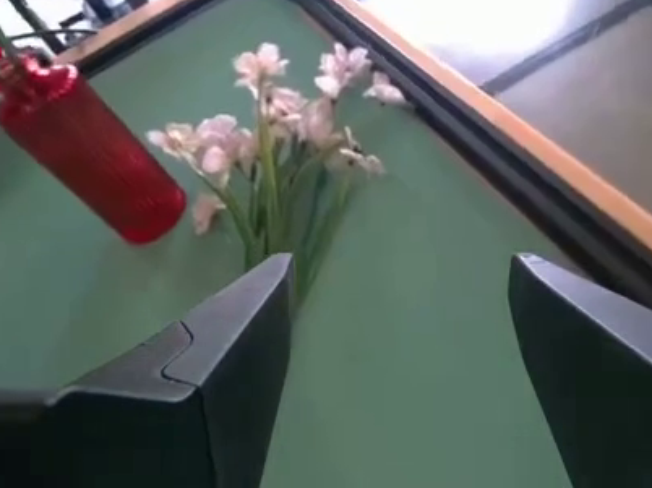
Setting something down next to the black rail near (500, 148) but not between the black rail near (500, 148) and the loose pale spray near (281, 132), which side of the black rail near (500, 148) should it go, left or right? right
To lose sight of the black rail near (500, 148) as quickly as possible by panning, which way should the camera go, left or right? left
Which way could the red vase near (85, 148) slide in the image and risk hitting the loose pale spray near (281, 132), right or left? right
